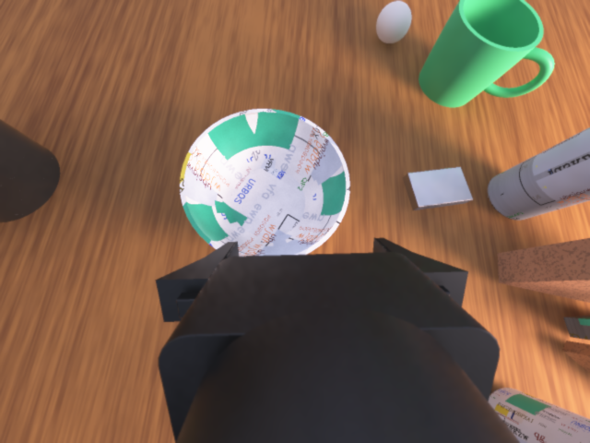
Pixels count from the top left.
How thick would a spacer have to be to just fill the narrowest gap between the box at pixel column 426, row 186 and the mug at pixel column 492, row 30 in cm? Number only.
9
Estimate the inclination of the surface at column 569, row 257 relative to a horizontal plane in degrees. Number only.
90
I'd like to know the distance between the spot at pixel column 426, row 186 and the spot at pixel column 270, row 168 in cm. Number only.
16
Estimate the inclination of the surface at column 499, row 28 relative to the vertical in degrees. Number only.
4
